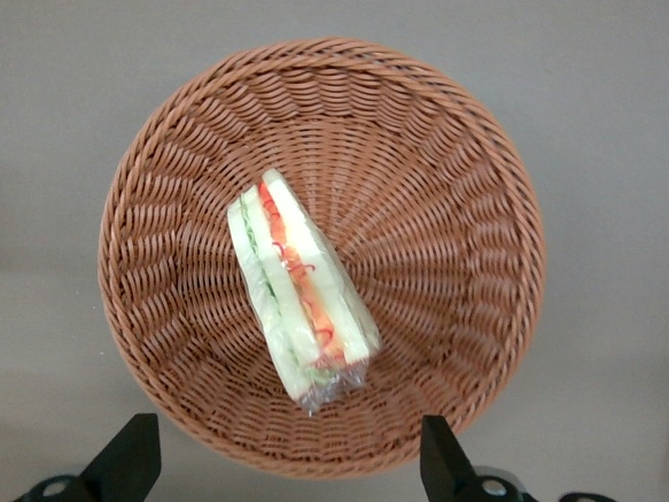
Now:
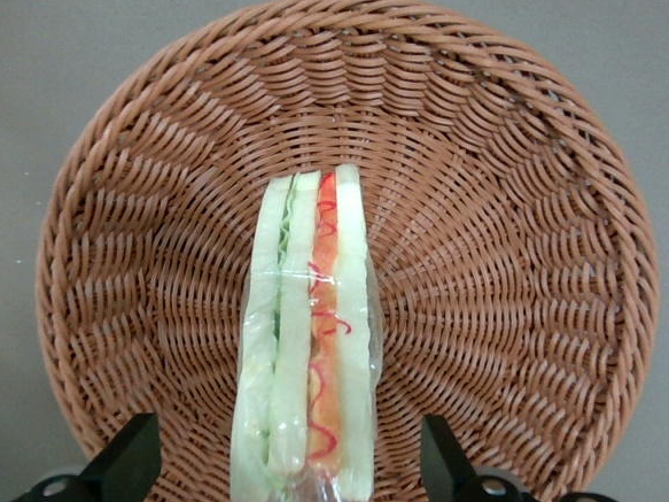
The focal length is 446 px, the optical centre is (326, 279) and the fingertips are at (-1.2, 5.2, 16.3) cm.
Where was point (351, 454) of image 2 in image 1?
[345, 334]
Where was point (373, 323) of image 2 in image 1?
[326, 255]
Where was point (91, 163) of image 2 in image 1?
[113, 259]
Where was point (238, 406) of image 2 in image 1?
[269, 344]
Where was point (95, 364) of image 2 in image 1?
[184, 387]
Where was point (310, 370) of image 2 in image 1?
[302, 304]
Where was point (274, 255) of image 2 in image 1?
[250, 250]
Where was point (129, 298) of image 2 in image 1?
[182, 335]
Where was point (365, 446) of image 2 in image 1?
[351, 326]
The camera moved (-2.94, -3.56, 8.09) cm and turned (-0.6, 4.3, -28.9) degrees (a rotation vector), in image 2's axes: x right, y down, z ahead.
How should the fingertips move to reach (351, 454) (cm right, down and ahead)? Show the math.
In image 1: (345, 334)
Lens distortion: small
Without the rotation = (345, 334) rotated by (0.6, -4.3, 28.9) degrees = (285, 324)
Shift in y = 324 − 454 = -130 px
Pixels from centre = 324 − 279 = 45 px
Depth = (focal length × move down − pixels from centre × move ahead) / shift = (446 × (-3.56) − 45 × 8.09) / (-130) = (-1587.76 − 364.05) / (-130) = -1951.81 / (-130) = 15.0 cm
Right of the camera = (x − centre x) × depth / focal length = (351 − 326) × 15.0 / 446 = 0.8 cm
Down from the camera = (y − centre y) × depth / focal length = (454 − 279) × 15.0 / 446 = 5.9 cm
From the fingertips = (right, down, depth) − fingertips = (0.8, 5.9, 15.0) − (-1.2, 5.2, 16.3) = (2.0, 0.7, -1.3) cm
Would the fingertips close on that exact spot? maybe
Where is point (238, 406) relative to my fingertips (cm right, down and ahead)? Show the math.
In image 1: (269, 344)
Lens distortion: small
Without the rotation = (269, 344) rotated by (0.6, -4.3, 28.9) degrees = (212, 296)
Shift in y = 296 − 406 = -110 px
Pixels from centre = 296 − 279 = 17 px
Depth = (focal length × move down − pixels from centre × move ahead) / shift = (446 × (-3.56) − 17 × 8.09) / (-110) = (-1587.76 − 137.53) / (-110) = -1725.29 / (-110) = 15.7 cm
Right of the camera = (x − centre x) × depth / focal length = (238 − 326) × 15.7 / 446 = -3.1 cm
Down from the camera = (y − centre y) × depth / focal length = (406 − 279) × 15.7 / 446 = 4.5 cm
From the fingertips = (right, down, depth) − fingertips = (-3.1, 4.5, 15.7) − (-1.2, 5.2, 16.3) = (-1.9, -0.7, -0.6) cm
Would the fingertips close on that exact spot? yes
